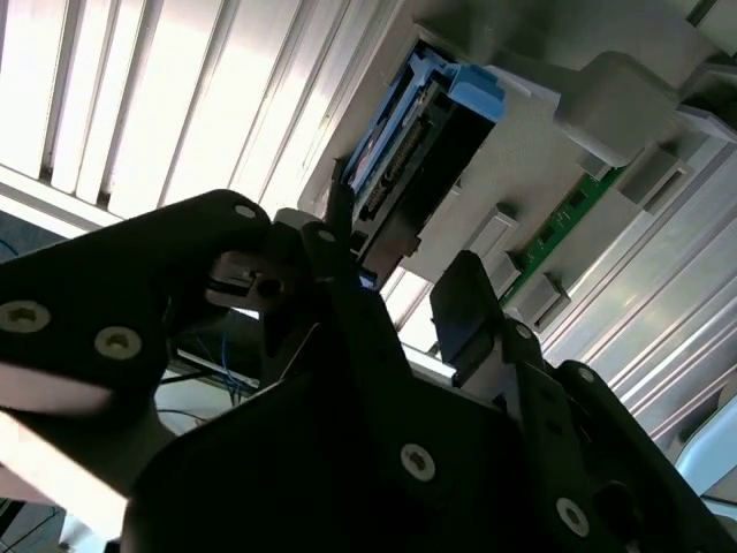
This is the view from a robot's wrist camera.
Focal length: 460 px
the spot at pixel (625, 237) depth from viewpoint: 328 mm
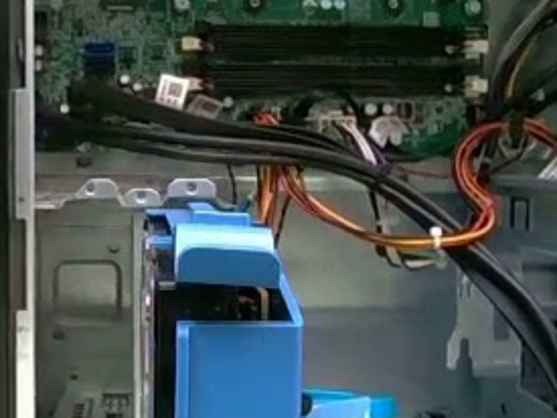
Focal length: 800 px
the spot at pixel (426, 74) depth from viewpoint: 440 mm
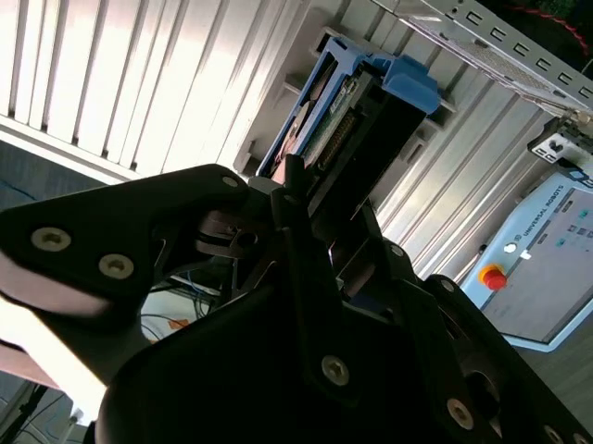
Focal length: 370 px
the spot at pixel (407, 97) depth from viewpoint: 113 mm
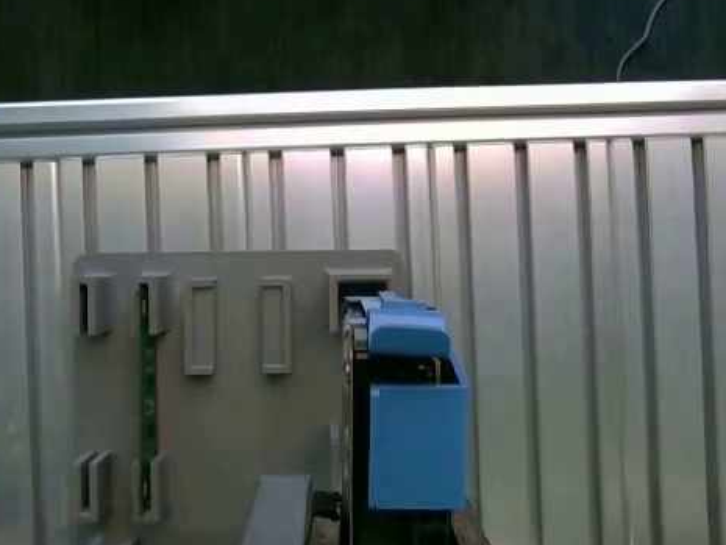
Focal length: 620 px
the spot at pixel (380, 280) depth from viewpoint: 372 mm
